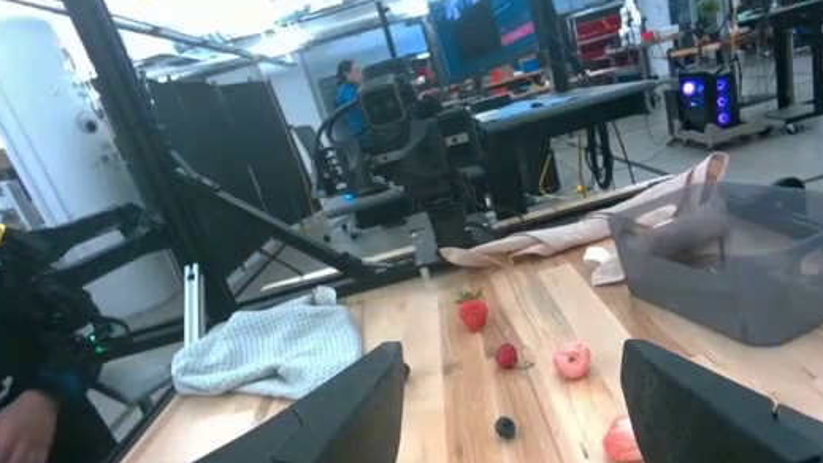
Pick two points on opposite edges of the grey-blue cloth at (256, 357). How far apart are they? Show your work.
Real size ≈ 20.5 cm
Opposite edges: (175, 383), (355, 328)
Size in the image = sqrt((355 - 175)^2 + (383 - 328)^2) = 188 px
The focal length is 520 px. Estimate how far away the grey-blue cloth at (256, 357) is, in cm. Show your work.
Depth = focal length * real size / size in the image = 520 * 20.5 / 188 = 56.7 cm
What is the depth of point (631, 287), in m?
0.53
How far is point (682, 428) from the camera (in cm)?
8.0
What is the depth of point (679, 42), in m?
4.59
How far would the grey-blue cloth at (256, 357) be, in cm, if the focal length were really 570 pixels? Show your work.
Depth = focal length * real size / size in the image = 570 * 20.5 / 188 = 62.2 cm
